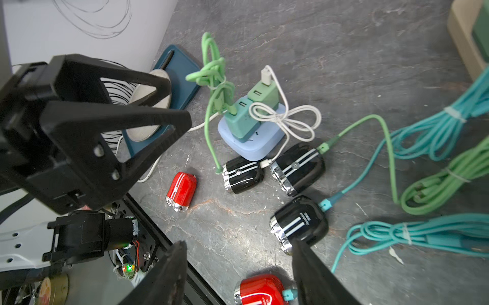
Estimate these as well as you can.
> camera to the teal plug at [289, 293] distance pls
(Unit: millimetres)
218 mm.
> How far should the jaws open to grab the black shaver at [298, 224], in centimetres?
6.7 cm.
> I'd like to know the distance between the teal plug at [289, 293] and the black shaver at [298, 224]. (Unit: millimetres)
83 mm.
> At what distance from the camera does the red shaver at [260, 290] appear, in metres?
0.225 m.
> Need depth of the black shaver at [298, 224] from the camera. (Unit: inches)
8.6 in.
